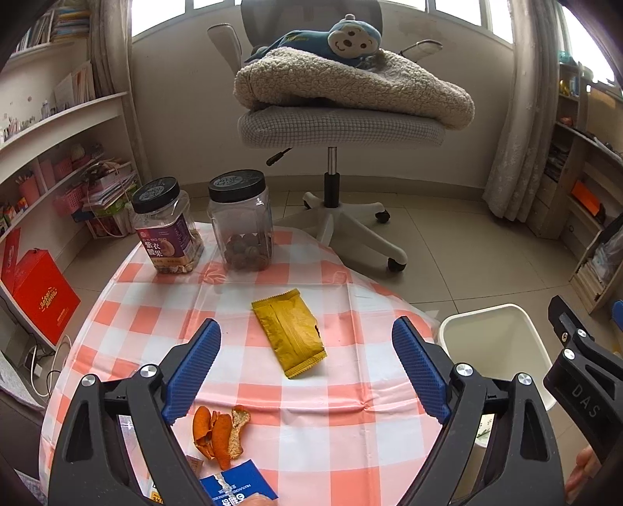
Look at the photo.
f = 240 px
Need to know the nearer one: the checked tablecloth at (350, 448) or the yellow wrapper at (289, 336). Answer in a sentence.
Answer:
Pretty sure it's the checked tablecloth.
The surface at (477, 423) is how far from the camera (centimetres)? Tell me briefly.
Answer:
Somewhere near 4.4 cm.
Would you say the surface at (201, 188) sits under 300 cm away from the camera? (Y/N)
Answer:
Y.
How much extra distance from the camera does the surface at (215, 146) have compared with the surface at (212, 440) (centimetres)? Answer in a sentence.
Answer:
The surface at (215, 146) is 90.3 cm farther back.
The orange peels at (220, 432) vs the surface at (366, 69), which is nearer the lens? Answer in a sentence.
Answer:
That would be the orange peels at (220, 432).
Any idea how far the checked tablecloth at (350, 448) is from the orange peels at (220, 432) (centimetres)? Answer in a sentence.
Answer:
It's about 14.6 cm.
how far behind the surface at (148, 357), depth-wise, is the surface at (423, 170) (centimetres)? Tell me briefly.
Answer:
Looks like 88.0 cm.
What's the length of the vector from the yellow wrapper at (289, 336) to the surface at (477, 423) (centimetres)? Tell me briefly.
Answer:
27.0 cm
